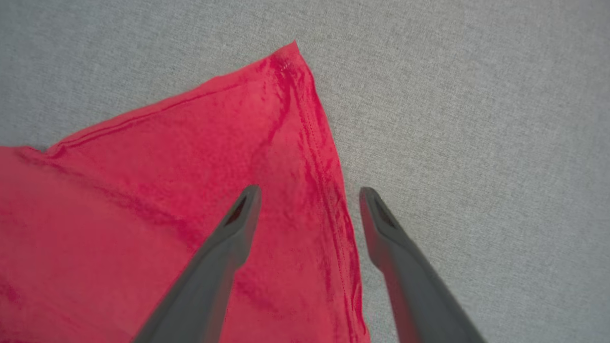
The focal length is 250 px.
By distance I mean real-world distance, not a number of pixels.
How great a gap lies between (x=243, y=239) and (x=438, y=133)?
0.169m

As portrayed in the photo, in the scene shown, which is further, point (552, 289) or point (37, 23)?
point (552, 289)

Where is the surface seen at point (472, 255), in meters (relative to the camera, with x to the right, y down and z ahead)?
(0.132, 0.066, 0.196)

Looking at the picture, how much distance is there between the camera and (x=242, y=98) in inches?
6.93

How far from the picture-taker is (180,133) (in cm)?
17.7

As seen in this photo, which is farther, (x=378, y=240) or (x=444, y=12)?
(x=444, y=12)

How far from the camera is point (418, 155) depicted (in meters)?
0.187

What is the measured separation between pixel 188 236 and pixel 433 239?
18.6 centimetres

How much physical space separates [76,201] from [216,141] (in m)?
0.112

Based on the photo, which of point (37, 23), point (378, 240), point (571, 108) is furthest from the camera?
point (571, 108)

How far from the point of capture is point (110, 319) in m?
0.180

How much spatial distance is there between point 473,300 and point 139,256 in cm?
26.1

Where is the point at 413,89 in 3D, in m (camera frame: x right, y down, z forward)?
(0.081, -0.061, 0.185)

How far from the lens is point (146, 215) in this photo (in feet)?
0.580

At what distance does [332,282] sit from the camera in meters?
0.188

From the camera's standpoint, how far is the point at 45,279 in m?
0.177

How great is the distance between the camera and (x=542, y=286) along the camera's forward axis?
20.3 centimetres

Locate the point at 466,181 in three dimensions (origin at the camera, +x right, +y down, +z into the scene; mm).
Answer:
(124, 8, 191)

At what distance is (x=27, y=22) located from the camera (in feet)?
0.550

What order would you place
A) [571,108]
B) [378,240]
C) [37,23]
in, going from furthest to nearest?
[571,108] → [37,23] → [378,240]

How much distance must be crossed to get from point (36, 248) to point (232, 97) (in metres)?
0.188

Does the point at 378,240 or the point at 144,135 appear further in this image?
the point at 144,135

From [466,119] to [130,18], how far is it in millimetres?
260
